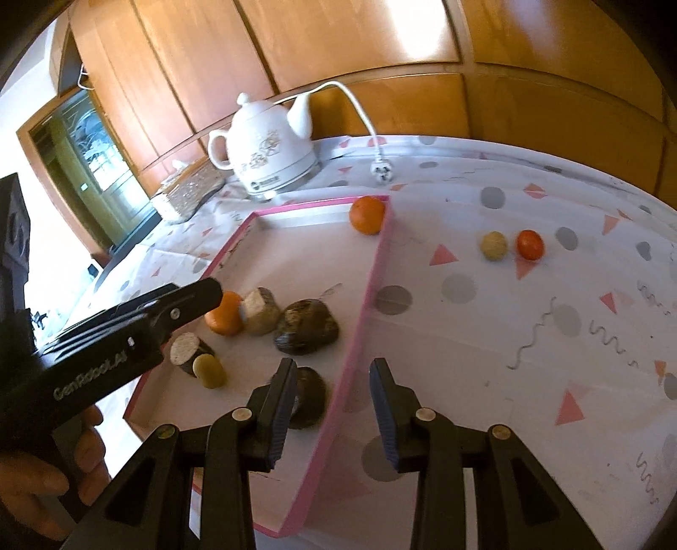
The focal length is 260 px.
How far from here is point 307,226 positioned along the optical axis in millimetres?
309

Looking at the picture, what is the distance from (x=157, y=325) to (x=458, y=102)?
18.17 inches

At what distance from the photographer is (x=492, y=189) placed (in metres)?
0.24

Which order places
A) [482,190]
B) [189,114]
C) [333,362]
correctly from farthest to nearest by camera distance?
[189,114] > [482,190] > [333,362]

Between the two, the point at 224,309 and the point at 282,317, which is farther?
the point at 224,309

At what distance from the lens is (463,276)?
20.0 centimetres

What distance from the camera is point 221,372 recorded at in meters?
0.19

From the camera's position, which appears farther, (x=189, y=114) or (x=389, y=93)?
(x=189, y=114)

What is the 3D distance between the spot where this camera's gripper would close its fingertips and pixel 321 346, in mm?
54

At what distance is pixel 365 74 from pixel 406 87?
7.6 centimetres

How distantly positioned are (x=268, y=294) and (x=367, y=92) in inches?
15.64

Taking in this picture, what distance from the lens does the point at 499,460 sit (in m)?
0.05

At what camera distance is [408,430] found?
0.07 metres

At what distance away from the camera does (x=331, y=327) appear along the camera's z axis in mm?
183

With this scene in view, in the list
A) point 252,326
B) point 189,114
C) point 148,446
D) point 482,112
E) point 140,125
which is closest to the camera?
point 148,446

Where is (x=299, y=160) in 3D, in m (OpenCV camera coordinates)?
(-0.055, -0.225, 0.392)

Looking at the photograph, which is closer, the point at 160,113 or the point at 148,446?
the point at 148,446

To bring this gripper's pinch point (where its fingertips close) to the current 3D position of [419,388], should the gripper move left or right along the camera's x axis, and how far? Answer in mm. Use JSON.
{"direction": "right", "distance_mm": 55}

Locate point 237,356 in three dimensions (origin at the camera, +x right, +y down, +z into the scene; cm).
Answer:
(-8.2, 5.3, 21.1)

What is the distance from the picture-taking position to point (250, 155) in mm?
361

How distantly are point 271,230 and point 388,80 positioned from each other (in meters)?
0.32

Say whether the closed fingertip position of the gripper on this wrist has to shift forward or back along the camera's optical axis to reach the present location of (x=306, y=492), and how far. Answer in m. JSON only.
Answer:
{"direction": "back", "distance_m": 0.021}

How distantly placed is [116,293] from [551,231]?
0.75 m

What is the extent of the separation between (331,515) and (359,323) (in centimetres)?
12.5

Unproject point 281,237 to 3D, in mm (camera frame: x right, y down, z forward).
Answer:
(-63, -70, 310)

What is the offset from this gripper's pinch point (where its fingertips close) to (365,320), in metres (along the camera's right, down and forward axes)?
(0.022, -0.019, 0.050)

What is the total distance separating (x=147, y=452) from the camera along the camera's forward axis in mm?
51
